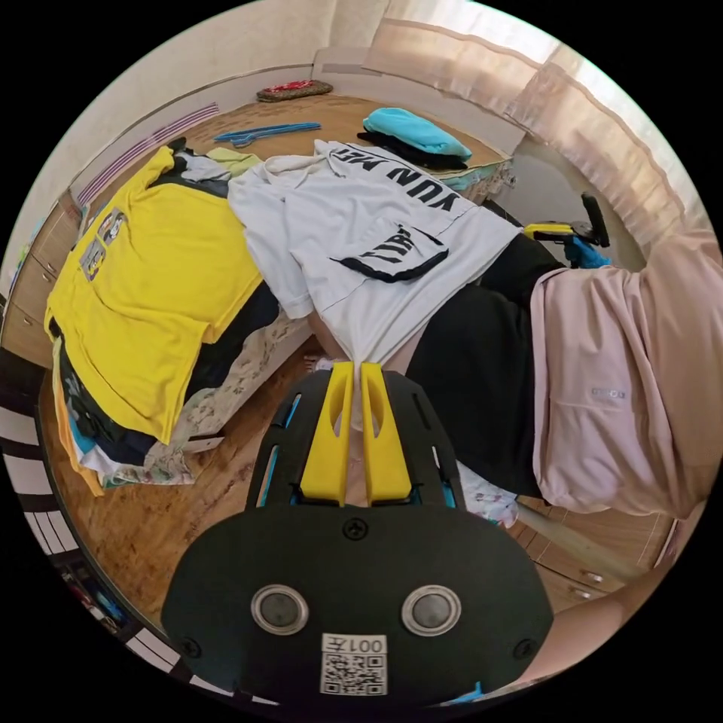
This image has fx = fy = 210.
- less depth (point (x=263, y=289) vs point (x=316, y=428)): point (x=316, y=428)
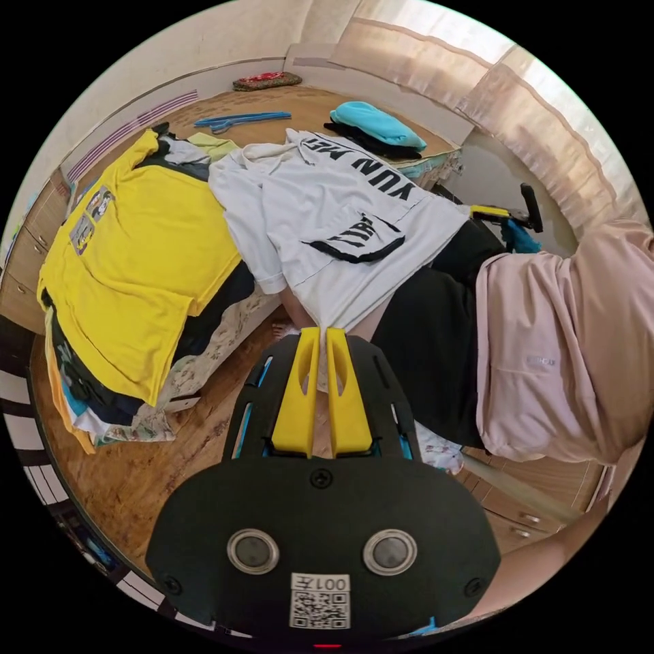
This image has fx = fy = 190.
- less depth (point (x=206, y=403) vs point (x=269, y=405)): point (x=269, y=405)
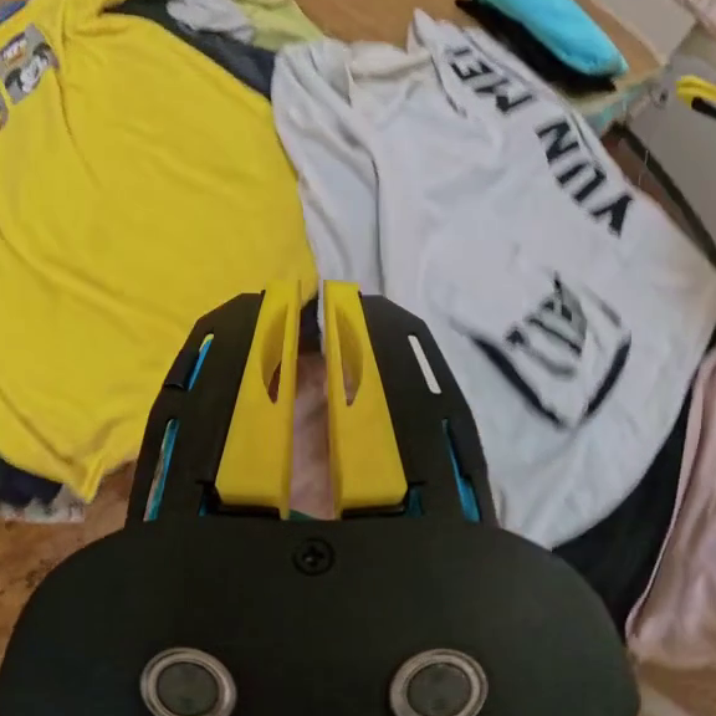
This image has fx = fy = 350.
- less depth (point (x=630, y=423) vs point (x=601, y=40)): point (x=630, y=423)
